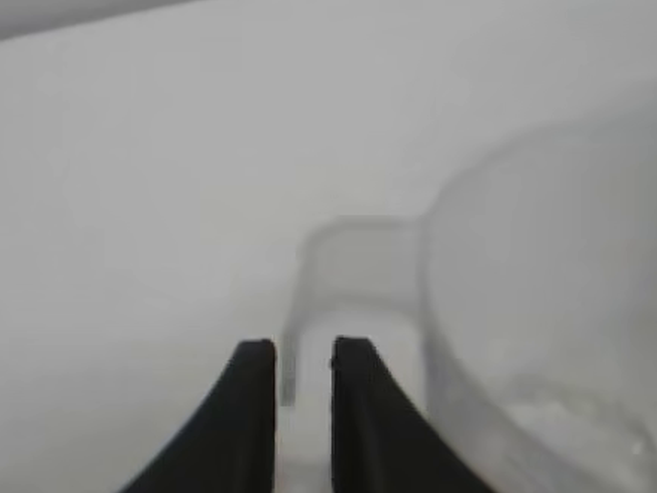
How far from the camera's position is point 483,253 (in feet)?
0.681

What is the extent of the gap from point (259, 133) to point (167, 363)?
0.095 meters

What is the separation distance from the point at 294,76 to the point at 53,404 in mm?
148

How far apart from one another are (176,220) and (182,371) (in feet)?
0.178

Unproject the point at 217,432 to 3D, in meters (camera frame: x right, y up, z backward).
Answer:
(-0.013, -0.022, -0.092)

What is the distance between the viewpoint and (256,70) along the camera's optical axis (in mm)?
279

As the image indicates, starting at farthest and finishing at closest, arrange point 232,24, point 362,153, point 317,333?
point 232,24, point 362,153, point 317,333

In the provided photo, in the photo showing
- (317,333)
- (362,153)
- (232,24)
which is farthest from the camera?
(232,24)

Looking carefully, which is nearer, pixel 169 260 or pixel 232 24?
pixel 169 260

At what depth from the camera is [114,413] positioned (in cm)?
17.2

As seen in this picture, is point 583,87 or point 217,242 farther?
point 583,87

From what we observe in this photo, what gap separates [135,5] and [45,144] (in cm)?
11.0

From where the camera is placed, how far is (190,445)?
8.8 centimetres

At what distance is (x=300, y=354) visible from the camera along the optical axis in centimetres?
18.5

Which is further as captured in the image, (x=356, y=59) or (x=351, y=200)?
(x=356, y=59)

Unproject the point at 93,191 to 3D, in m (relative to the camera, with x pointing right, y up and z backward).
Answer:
(-0.071, 0.016, -0.231)

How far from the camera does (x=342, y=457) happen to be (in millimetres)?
109

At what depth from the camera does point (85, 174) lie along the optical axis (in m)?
0.237

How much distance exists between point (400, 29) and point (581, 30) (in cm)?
6.8

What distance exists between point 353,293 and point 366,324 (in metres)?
0.010

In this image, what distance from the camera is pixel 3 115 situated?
0.262m

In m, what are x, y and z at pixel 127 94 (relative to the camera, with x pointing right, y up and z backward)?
(-0.071, 0.053, -0.270)

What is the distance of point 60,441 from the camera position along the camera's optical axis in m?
0.167
